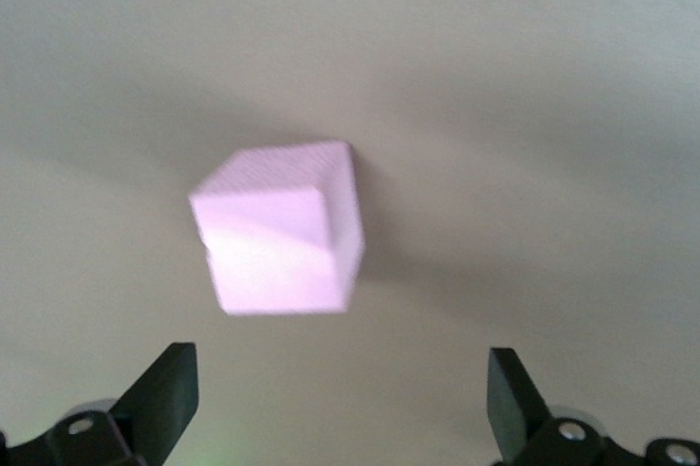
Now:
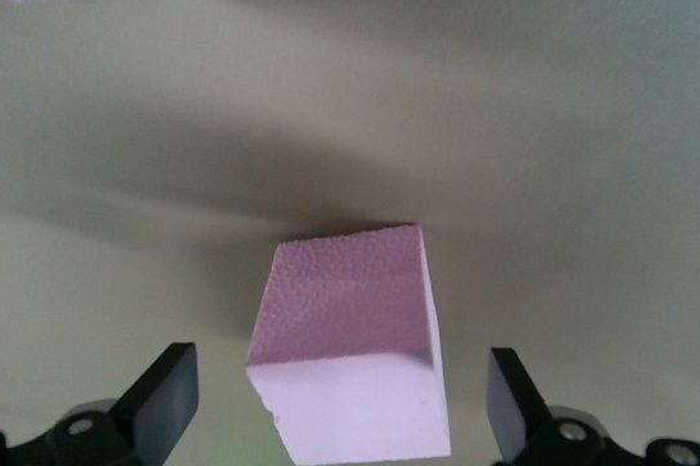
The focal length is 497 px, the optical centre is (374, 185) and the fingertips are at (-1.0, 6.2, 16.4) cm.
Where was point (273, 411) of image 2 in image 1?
[208, 246]
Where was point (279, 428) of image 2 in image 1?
[212, 267]
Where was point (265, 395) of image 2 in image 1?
[203, 230]
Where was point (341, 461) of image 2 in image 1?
[258, 309]
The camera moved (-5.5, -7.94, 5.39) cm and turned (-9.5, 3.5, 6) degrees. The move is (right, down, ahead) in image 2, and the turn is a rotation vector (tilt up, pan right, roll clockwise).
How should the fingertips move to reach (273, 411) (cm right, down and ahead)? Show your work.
Same point in image 1: (208, 246)
Lens distortion: small
Without the rotation = (208, 246) rotated by (9.5, -3.5, -6) degrees = (178, 183)
Parallax in y = 183 − 411 = -228 px
Pixels from centre = 183 − 185 = -2 px
Depth = (focal length × move down − pixels from centre × move ahead) ÷ parallax = (497 × (-7.94) − (-2) × 5.39) ÷ (-228) = (-3946.18 − (-10.78)) ÷ (-228) = -3935.4 ÷ (-228) = 17.3 cm
Right of the camera = (x − centre x) × depth ÷ focal length = (273 − 374) × 17.3 ÷ 497 = -3.5 cm
Down from the camera = (y − centre y) × depth ÷ focal length = (411 − 185) × 17.3 ÷ 497 = 7.9 cm
Offset = (right, down, depth) − fingertips = (-3.5, 7.9, 17.3) − (-1.0, 6.2, 16.4) = (-2.5, 1.7, 0.9) cm
Between the fingers? maybe
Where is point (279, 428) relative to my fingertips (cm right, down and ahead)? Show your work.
Same point in image 1: (212, 267)
Lens distortion: small
Without the rotation = (212, 267) rotated by (9.5, -3.5, -6) degrees = (186, 203)
Parallax in y = 203 − 428 = -225 px
Pixels from centre = 203 − 185 = 18 px
Depth = (focal length × move down − pixels from centre × move ahead) ÷ parallax = (497 × (-7.94) − 18 × 5.39) ÷ (-225) = (-3946.18 − 97.02) ÷ (-225) = -4043.2 ÷ (-225) = 18.0 cm
Right of the camera = (x − centre x) × depth ÷ focal length = (279 − 374) × 18.0 ÷ 497 = -3.4 cm
Down from the camera = (y − centre y) × depth ÷ focal length = (428 − 185) × 18.0 ÷ 497 = 8.8 cm
Offset = (right, down, depth) − fingertips = (-3.4, 8.8, 18.0) − (-1.0, 6.2, 16.4) = (-2.4, 2.6, 1.6) cm
Between the fingers? no
